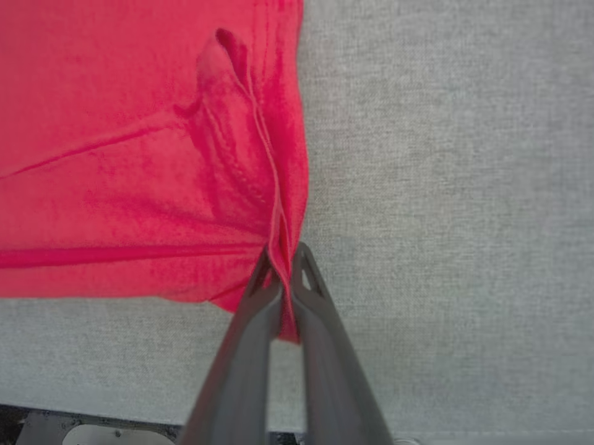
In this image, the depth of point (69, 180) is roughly 123 mm.
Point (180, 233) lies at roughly 124 mm from the camera.
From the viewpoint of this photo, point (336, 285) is 132 mm away.
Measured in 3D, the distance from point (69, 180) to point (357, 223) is 125 mm.
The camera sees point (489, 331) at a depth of 133 mm.
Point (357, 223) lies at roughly 128 mm from the camera.
